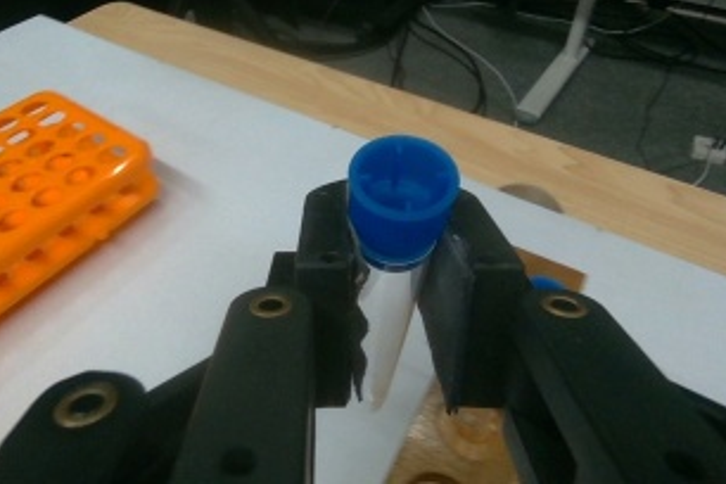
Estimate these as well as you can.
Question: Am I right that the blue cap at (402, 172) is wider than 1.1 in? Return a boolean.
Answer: False

